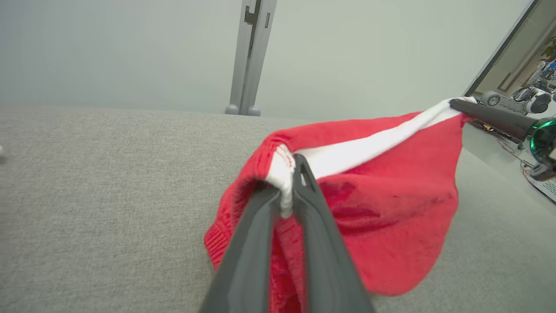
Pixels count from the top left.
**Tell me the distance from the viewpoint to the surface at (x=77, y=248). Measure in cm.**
13.9cm

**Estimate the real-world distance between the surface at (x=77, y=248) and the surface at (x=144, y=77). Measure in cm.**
49.8cm

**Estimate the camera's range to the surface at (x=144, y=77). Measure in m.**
0.522m

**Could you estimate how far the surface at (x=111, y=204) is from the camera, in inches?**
6.7in

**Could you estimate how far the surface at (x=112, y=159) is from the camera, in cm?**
20.6cm

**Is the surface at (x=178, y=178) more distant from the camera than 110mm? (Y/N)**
Y

